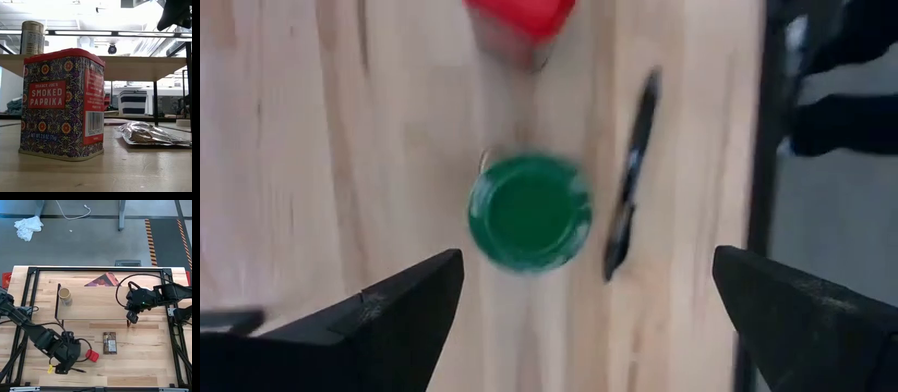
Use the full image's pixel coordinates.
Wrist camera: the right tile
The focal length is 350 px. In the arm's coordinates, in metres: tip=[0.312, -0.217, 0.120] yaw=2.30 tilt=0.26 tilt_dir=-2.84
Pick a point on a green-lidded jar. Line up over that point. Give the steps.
Green-lidded jar: pixel (529, 213)
Spot straight below the gripper: (573, 245)
Error right in the picture ≈ -0.015 m
Error up in the picture ≈ 0.012 m
Picture right, in the arm's axes = (cos(yaw), sin(yaw)) = (cos(2.30), sin(2.30)) = (-0.666, 0.746)
Picture up, in the arm's axes = (-sin(yaw), cos(yaw)) = (-0.746, -0.666)
Move = error right × picture right + error up × picture up = -0.015 × (-0.666, 0.746) + 0.012 × (-0.746, -0.666) = (0.001, -0.019) m
New position = tip + move = (0.312, -0.217) + (0.001, -0.019) = (0.313, -0.236) m
Length of the move = √(0.001² + (-0.019)²) = 0.019 m
Lined up before moving (within 0.02 m)? 0.019 < 0.02, so yes
